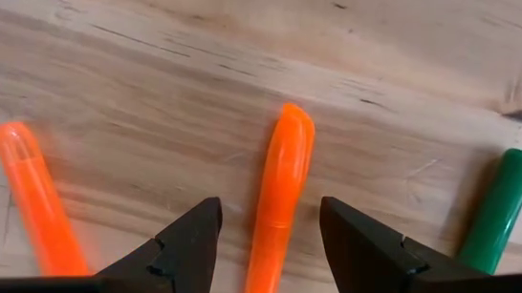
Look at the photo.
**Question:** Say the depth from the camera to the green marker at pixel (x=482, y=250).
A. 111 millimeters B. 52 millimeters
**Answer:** A

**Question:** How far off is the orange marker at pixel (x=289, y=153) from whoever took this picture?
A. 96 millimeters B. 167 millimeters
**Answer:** A

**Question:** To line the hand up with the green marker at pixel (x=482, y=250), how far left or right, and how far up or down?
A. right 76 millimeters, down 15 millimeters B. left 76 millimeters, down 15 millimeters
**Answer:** A

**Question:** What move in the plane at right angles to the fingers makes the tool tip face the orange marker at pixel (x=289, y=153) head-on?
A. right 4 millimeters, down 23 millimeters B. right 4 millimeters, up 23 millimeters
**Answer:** B

